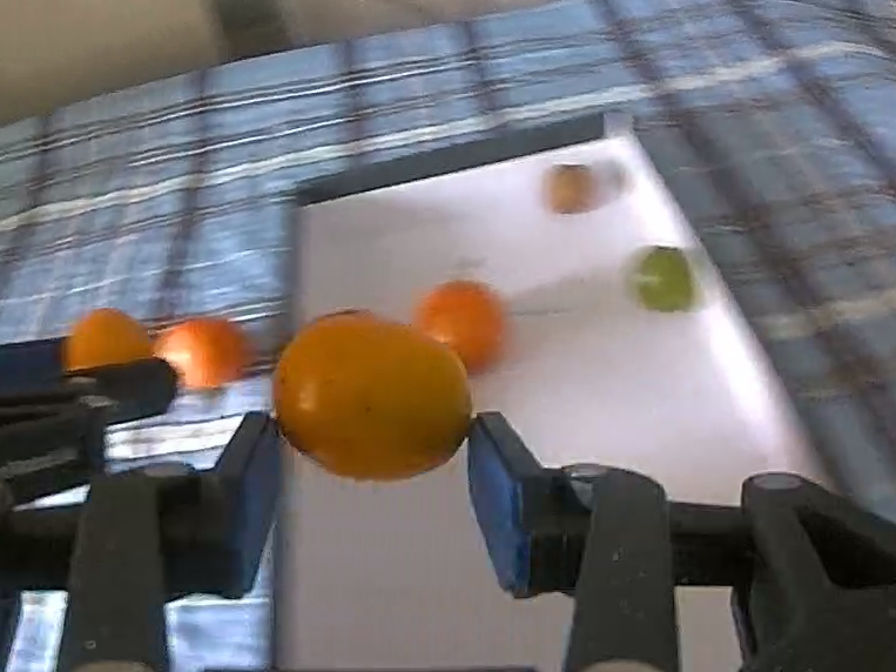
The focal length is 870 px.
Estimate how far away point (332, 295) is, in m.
0.409
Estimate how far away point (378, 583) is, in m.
0.279
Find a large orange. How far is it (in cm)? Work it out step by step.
Location: (370, 401)
Edges: (346, 476), (395, 322)
Size in the image = sqrt((395 - 346)^2 + (476 - 322)^2) = 162 px
True size ≈ 2.8 cm
Depth = focal length * true size / size in the image = 870 * 2.8 / 162 = 15.0 cm
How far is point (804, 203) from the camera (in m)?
0.390
